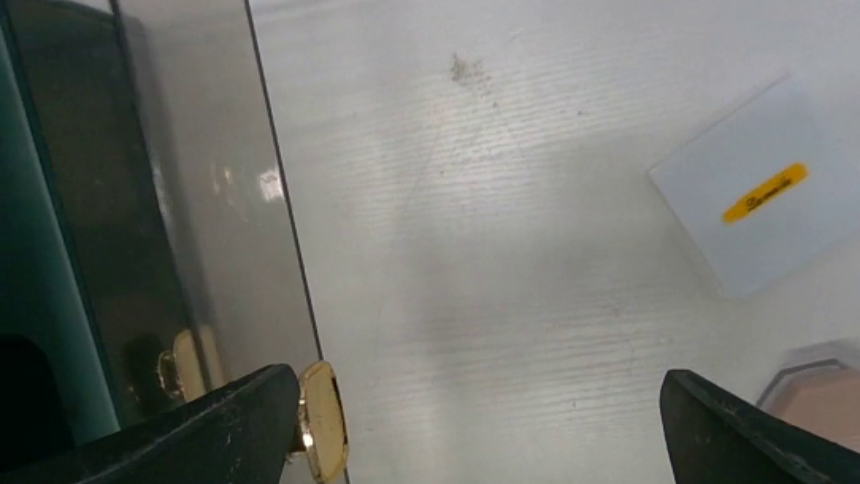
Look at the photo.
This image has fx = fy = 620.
To be in line with the pink octagonal compact, the fingertips should slide 6.1 inches to the right.
The yellow label is at a depth of 11.0 inches.
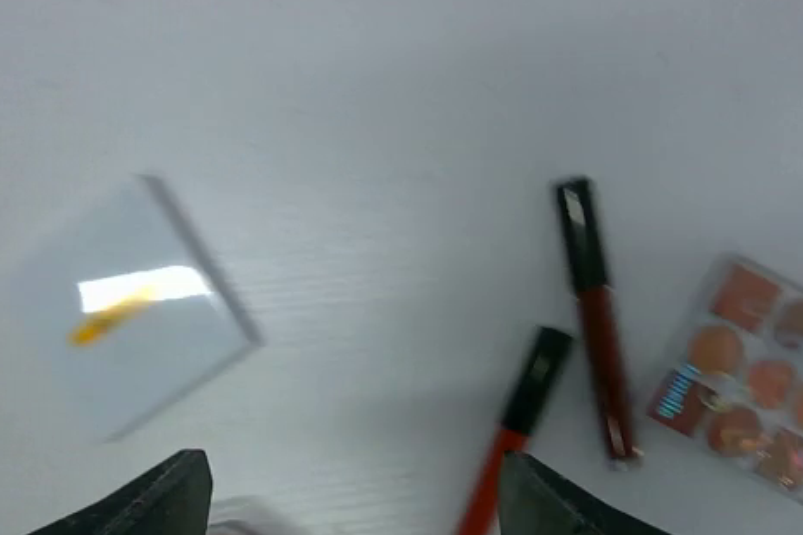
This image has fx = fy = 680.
To be in line with the palette, the fingertips should slide 5.8 inches to the right.
The white card is at a depth of 9.9 inches.
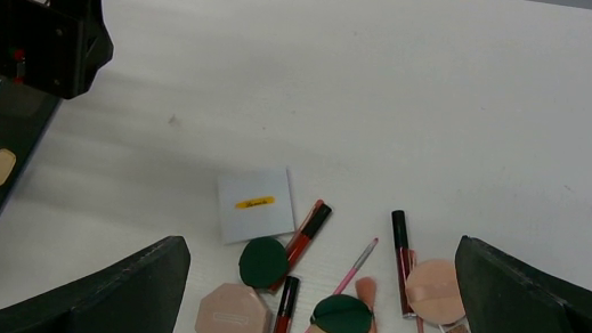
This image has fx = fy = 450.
To be in line with the round peach puff at (432, 289), the fingertips should slide 4.0 inches to the right.
The red lipstick at (307, 233) is at a depth of 17.7 inches.
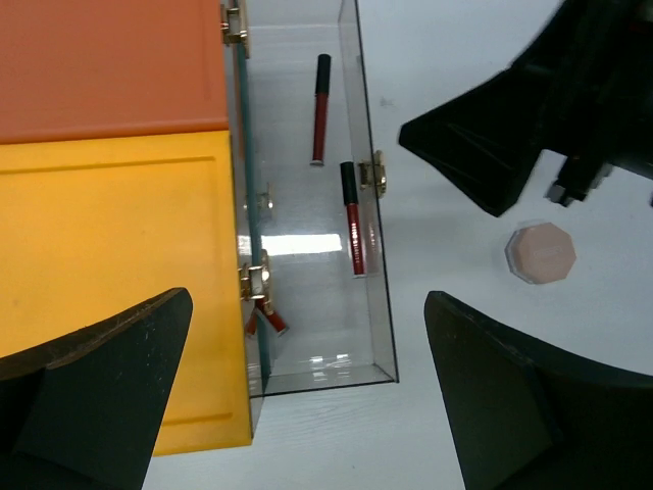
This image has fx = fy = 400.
To be in line with the lid, the fingertips should slide 0.5 inches to the left.
The puff is at a depth of 16.8 inches.
